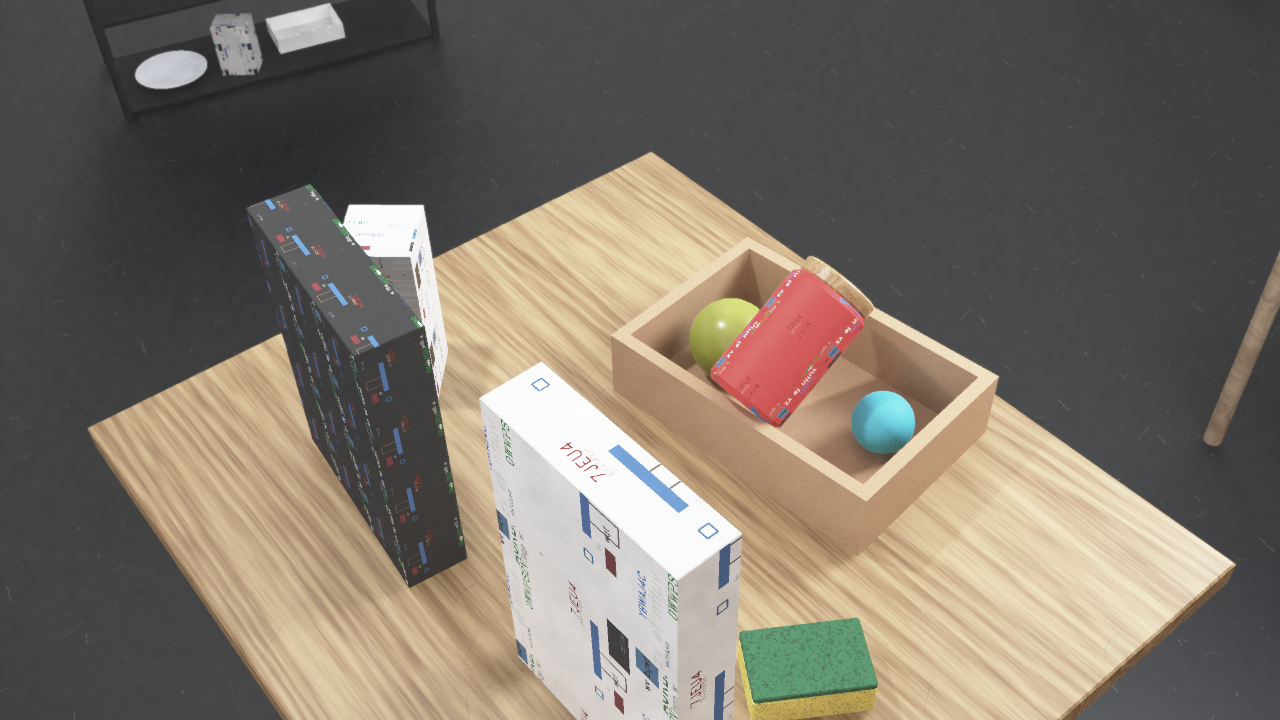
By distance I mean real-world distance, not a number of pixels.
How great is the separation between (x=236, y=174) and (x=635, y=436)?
172.4cm

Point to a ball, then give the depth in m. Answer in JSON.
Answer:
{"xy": [883, 422], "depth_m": 1.194}

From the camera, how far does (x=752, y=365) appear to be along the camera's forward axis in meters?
1.154

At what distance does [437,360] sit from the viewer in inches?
50.93

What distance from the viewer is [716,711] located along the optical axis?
90.7 centimetres

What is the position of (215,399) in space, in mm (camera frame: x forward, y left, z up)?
(1307, 421, -39)

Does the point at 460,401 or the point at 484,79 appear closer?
the point at 460,401

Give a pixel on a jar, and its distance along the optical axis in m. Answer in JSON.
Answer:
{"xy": [792, 341], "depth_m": 1.150}

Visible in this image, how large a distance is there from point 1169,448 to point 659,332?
1187mm

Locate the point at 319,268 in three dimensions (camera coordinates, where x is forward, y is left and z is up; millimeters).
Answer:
(1013, 246, 70)

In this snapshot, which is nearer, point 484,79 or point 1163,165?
point 1163,165

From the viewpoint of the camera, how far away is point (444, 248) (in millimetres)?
2520

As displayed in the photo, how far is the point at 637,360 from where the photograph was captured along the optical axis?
4.074 ft

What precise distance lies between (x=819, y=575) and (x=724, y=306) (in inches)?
10.96

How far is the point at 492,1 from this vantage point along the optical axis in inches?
125.59

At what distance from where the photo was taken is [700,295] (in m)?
1.314

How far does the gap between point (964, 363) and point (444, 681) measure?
0.545 metres

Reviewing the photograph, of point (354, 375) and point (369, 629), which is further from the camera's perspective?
point (369, 629)

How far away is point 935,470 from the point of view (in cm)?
119.7
